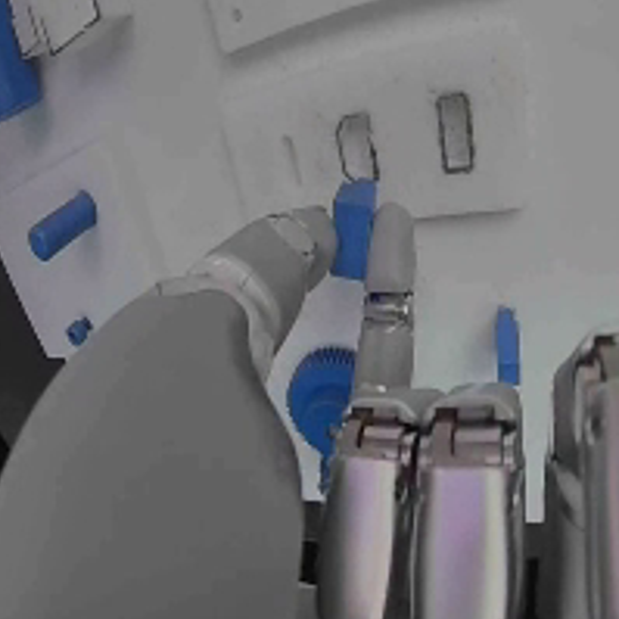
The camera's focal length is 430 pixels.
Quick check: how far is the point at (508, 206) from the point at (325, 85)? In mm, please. 75 mm
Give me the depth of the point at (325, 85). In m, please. 0.146 m
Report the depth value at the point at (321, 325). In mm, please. 202 mm
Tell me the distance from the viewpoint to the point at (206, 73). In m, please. 0.165 m
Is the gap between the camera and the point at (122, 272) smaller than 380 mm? Yep
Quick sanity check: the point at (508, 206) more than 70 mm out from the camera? Yep
